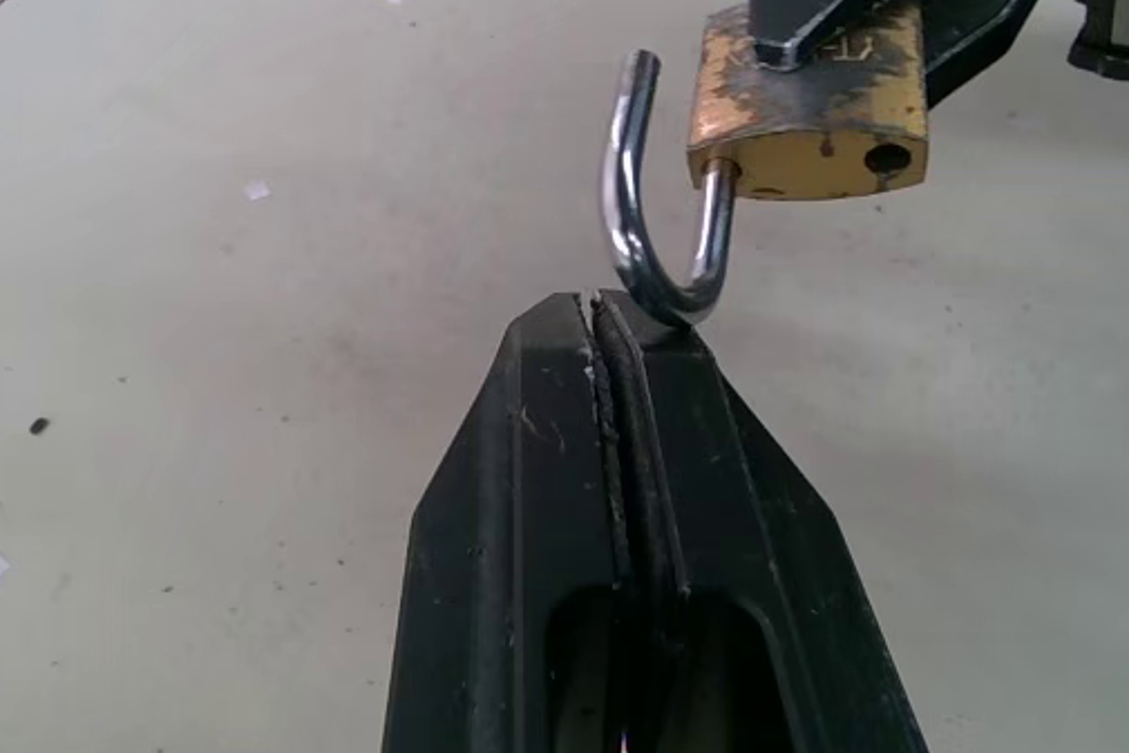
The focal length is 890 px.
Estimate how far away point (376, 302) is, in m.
0.18
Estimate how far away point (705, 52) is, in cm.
9.9
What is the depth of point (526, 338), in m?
0.08
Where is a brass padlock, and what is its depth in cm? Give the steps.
Pixel: (835, 126)
Opposite edges: (694, 105), (924, 98)
Size in the image = √((924 − 694)² + (105 − 98)²) = 230 px
Actual size ≈ 2.3 cm
Depth = focal length × actual size ÷ size in the image = 890 × 2.3 ÷ 230 = 8.9 cm
